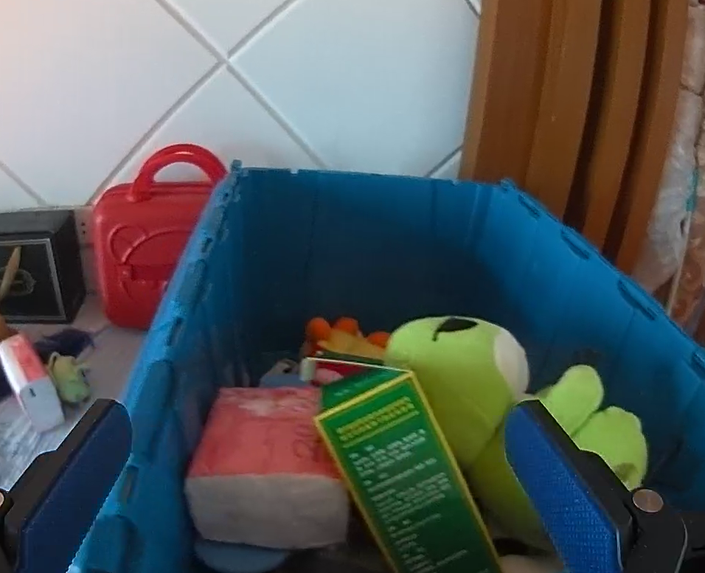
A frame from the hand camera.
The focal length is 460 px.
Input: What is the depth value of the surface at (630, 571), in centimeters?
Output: 5.2 centimeters
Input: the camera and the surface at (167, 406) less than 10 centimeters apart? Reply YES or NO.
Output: NO
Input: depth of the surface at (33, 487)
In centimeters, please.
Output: 6.5 centimeters
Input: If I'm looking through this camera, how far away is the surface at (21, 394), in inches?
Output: 17.1 inches
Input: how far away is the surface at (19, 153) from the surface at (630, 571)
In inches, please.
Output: 35.5 inches
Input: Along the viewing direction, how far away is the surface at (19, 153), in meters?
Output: 0.629 meters
